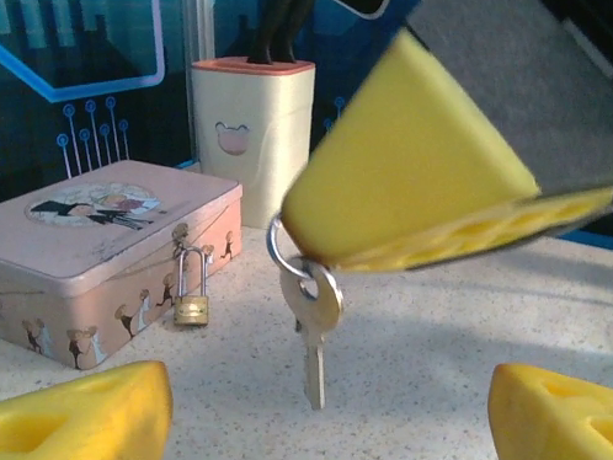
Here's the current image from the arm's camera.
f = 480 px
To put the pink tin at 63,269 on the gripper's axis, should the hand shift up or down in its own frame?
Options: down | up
down
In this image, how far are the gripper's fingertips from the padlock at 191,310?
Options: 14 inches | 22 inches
14 inches
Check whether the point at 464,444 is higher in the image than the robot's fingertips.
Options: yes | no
no
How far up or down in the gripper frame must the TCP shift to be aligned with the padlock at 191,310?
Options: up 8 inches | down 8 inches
down 8 inches
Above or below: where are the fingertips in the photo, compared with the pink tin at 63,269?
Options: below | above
below
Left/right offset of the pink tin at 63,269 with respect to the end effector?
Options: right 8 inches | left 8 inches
left 8 inches
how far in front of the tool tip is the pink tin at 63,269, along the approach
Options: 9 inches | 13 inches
9 inches
